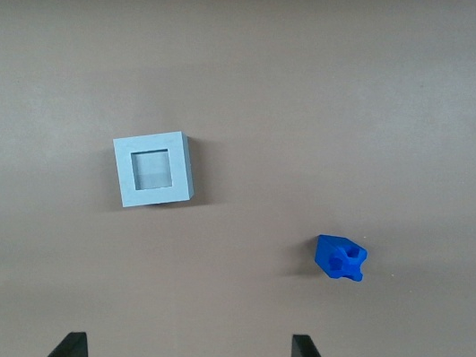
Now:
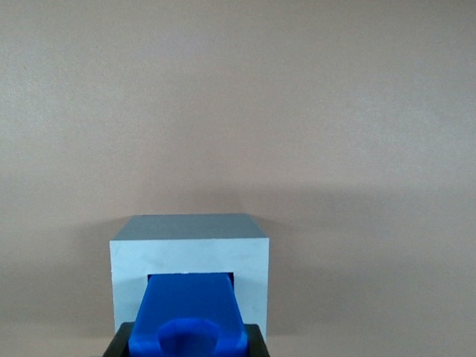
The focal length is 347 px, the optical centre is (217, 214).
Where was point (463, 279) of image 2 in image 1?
[315, 165]
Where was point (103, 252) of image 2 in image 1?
[112, 164]
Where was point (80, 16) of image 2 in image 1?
[92, 47]
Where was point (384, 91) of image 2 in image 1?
[248, 64]
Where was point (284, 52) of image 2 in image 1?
[192, 51]
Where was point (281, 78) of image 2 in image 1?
[192, 64]
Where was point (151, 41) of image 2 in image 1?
[126, 55]
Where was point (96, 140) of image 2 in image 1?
[104, 106]
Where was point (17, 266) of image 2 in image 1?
[71, 175]
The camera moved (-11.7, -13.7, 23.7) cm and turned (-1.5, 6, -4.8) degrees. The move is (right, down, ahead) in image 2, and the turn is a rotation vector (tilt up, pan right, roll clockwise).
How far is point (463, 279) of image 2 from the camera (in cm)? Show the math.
Match in image 1: (315, 165)
Lens distortion: small
Corrected for the turn = (315, 165) rotated by (1.5, -6, 4.8) degrees = (281, 164)
Disparity in x = 281 - 463 = -182 px
Pixels from centre = 281 - 217 = 64 px
Depth = (focal length × move right - pixels from centre × move ahead) / disparity = (347 × (-11.7) - 64 × 23.7) / (-182) = (-4059.9 - 1516.8) / (-182) = -5576.7 / (-182) = 30.6 cm
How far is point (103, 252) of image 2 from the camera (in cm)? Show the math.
Match in image 1: (112, 164)
Lens distortion: small
Corrected for the turn = (112, 164) rotated by (1.5, -6, 4.8) degrees = (76, 142)
Disparity in y = 142 - 252 = -110 px
Pixels from centre = 142 - 214 = -72 px
Depth = (focal length × move down - pixels from centre × move ahead) / disparity = (347 × (-13.7) - (-72) × 23.7) / (-110) = (-4753.9 - (-1706.4)) / (-110) = -3047.5 / (-110) = 27.7 cm
